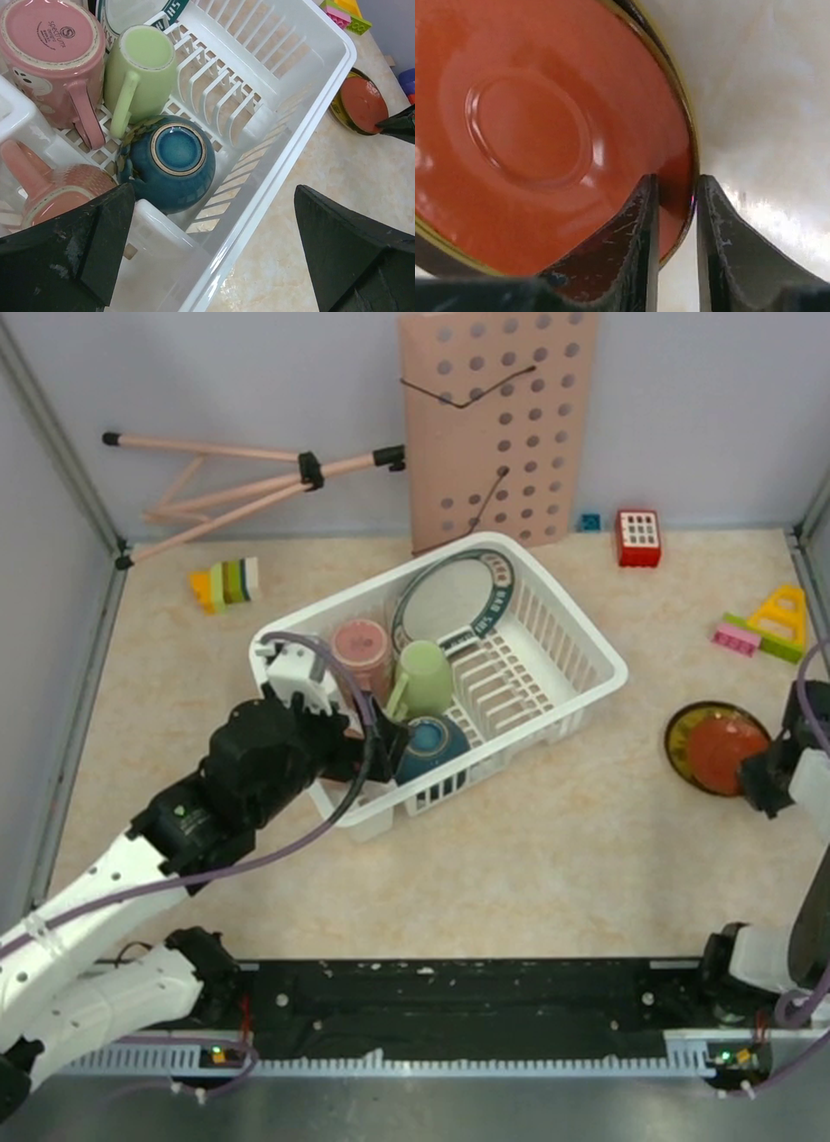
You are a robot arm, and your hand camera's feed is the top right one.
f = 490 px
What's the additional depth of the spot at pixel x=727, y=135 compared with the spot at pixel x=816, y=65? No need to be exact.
2 cm
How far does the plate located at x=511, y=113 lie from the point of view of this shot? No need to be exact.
16 cm
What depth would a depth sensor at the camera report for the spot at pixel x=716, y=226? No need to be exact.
10 cm
